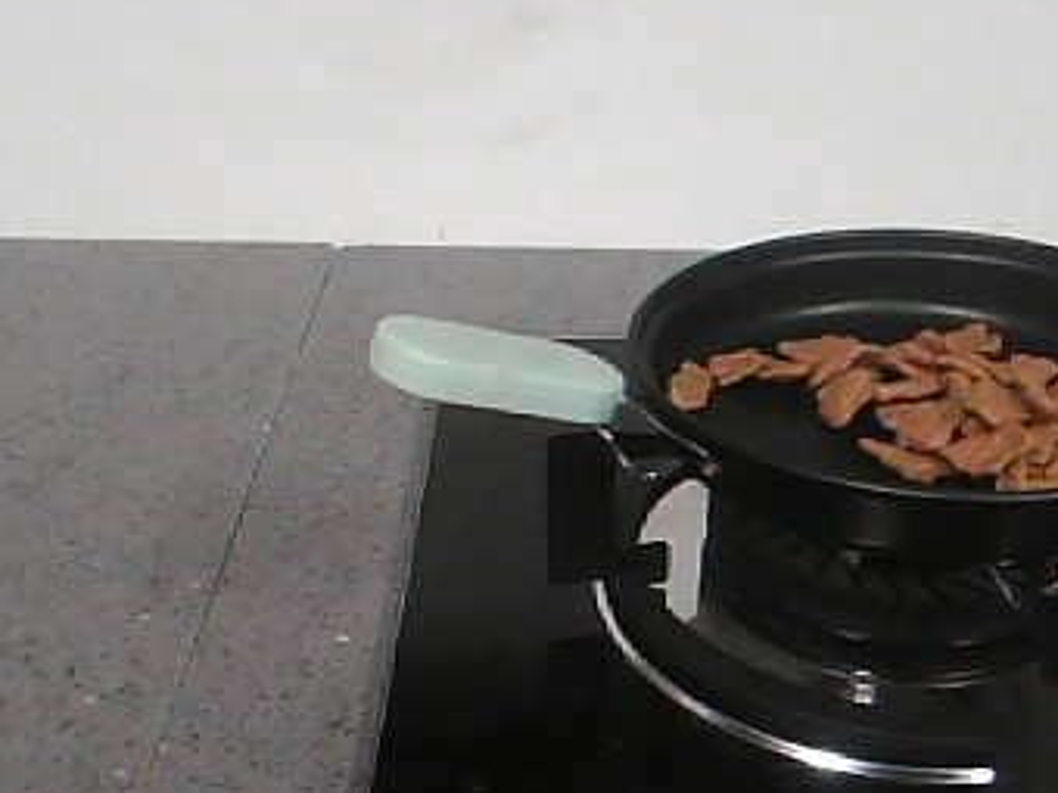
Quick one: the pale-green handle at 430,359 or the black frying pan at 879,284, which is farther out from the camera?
the black frying pan
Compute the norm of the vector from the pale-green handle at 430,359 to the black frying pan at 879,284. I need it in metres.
0.192 metres
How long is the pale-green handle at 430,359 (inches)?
2.5 inches
